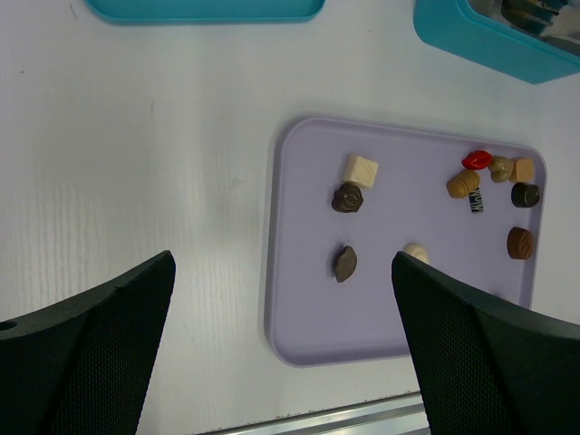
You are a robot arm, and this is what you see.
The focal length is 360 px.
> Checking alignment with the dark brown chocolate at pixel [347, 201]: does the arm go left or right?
right
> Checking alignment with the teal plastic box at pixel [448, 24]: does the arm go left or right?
right
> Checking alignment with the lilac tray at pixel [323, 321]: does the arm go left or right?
right
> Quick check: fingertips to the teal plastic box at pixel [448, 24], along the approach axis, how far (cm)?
24.2 centimetres
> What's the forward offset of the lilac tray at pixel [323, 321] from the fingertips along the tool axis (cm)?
5.6 centimetres
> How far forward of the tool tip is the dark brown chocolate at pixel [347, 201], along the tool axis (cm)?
12.6 centimetres
